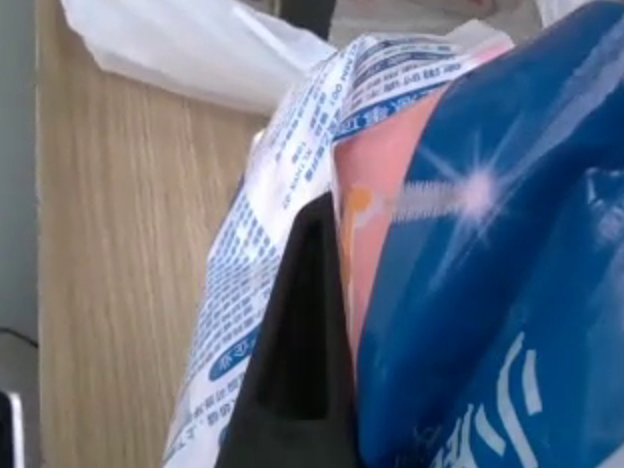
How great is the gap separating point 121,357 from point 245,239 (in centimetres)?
16.5

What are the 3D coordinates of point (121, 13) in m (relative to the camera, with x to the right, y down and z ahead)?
(-0.104, -0.121, 0.361)

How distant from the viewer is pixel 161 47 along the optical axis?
14.45 inches

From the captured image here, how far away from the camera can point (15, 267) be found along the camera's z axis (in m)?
1.086

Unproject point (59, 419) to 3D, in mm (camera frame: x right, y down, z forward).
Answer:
(-103, 76, 265)

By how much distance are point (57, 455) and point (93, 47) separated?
233 millimetres

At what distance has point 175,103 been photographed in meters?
0.372

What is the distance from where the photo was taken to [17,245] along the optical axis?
3.641 ft

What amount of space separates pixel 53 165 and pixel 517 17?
304 millimetres

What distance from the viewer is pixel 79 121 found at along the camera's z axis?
0.355m

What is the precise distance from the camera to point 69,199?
1.068 ft

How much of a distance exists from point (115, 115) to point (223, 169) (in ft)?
0.226

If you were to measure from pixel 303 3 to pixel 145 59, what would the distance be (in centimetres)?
10.4

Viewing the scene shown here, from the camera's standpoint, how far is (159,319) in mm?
298

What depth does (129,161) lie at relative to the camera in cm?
34.6

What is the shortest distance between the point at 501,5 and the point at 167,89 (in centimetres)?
23.2

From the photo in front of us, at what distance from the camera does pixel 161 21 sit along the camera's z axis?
0.354 m

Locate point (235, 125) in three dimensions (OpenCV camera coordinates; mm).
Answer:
(-42, -61, 369)
